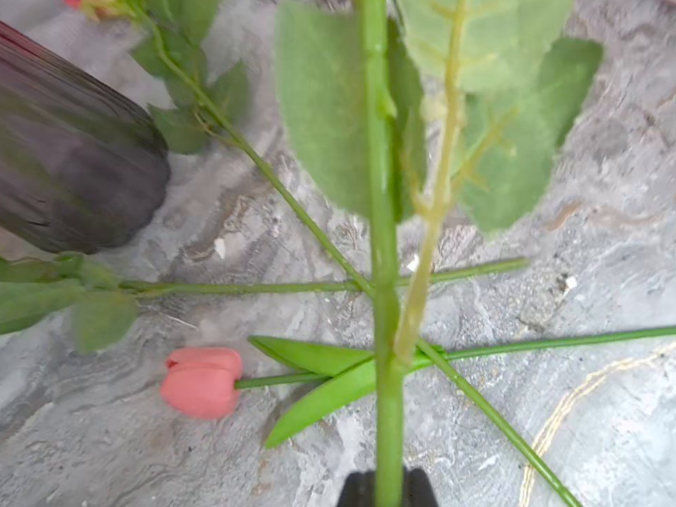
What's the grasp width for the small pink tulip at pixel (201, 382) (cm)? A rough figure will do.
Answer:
~4 cm.
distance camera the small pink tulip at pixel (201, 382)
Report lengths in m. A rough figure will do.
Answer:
~0.26 m.
